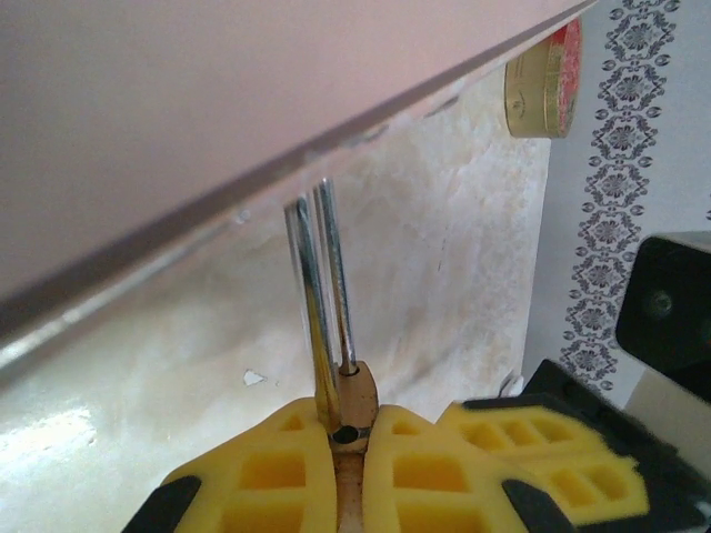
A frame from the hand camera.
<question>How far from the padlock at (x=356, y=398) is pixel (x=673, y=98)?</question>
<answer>Around 0.62 m</answer>
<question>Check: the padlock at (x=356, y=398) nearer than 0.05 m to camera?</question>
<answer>No</answer>
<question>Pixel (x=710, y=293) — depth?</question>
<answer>Around 0.12 m</answer>
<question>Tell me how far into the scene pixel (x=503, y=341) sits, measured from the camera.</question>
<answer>Around 0.47 m</answer>
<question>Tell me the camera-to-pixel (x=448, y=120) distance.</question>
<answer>Around 0.26 m</answer>
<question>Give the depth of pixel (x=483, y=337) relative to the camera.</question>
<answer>Around 0.40 m</answer>
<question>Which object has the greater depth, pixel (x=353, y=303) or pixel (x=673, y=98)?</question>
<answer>Pixel (x=673, y=98)</answer>
